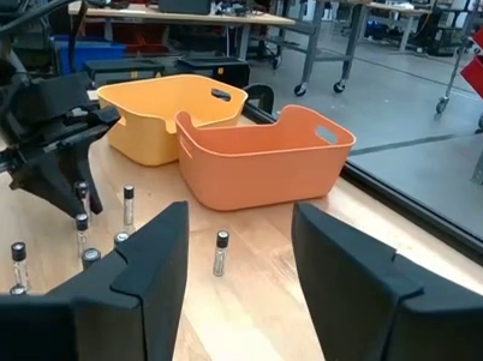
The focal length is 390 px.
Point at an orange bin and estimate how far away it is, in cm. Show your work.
Position in the image: (249, 164)
Opposite edges: (180, 163), (349, 152)
Size in pixels = √((349 - 180)² + (163 - 152)²) = 169 px
Real size ≈ 19.7 cm
Distance from the camera = focal length × real size / size in pixels = 390 × 19.7 / 169 = 45.5 cm
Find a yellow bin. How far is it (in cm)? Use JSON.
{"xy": [148, 101], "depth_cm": 62.8}
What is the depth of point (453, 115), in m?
3.735
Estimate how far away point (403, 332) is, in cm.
5.7
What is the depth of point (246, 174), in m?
0.424
